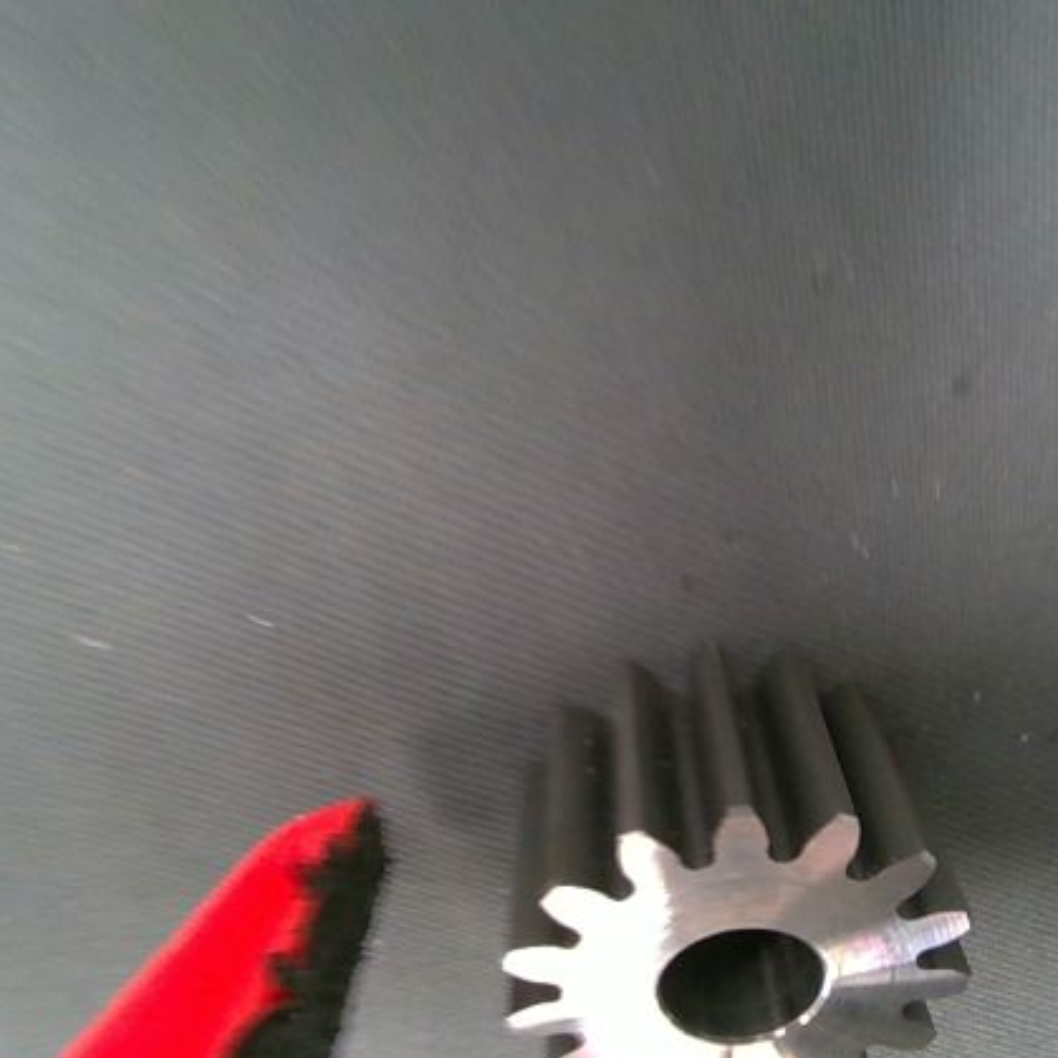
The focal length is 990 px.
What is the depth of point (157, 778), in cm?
10.0
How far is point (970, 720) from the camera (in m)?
0.10
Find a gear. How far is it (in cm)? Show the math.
Position in the image: (753, 920)
Opposite edges: (522, 871), (965, 914)
Span in the image = sqrt((965 - 522)^2 + (914 - 871)^2) = 445 px
True span ≈ 3.8 cm
Distance from the camera = focal length * true span / span in the image = 990 * 3.8 / 445 = 8.5 cm
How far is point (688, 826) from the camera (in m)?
0.08
